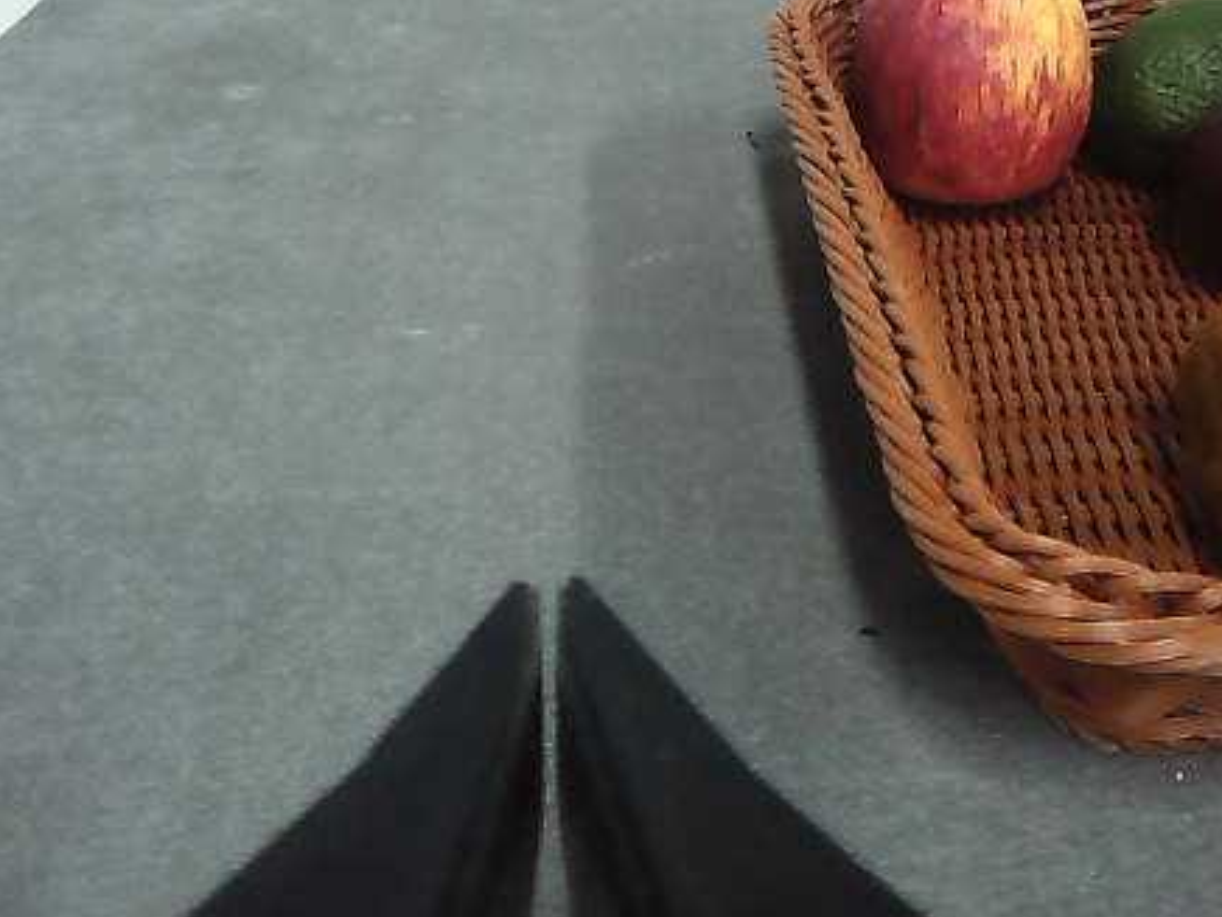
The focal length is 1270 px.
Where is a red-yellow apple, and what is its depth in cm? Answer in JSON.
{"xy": [968, 99], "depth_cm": 36.3}
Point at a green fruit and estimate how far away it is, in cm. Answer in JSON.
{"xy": [1192, 51], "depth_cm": 37.8}
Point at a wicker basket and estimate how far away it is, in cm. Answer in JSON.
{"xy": [1018, 332], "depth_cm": 34.2}
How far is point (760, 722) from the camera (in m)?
0.250
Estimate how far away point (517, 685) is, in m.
0.099
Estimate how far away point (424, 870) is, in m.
0.075
